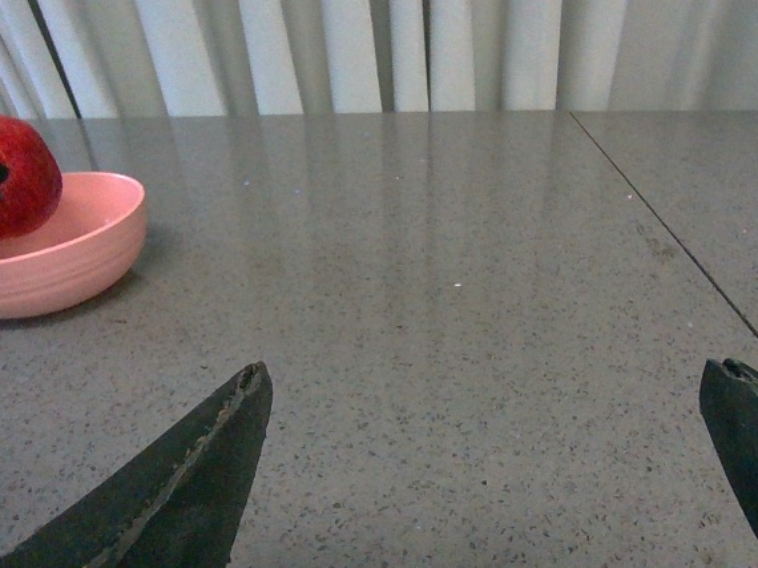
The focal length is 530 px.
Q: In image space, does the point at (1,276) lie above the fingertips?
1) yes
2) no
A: 1) yes
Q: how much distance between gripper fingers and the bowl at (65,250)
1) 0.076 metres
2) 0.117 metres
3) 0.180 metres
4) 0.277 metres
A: 4) 0.277 metres
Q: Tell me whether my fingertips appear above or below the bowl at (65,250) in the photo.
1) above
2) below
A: 2) below
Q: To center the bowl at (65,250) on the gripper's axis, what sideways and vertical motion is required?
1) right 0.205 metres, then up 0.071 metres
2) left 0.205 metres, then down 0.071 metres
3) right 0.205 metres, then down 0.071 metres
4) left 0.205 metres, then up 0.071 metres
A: 2) left 0.205 metres, then down 0.071 metres
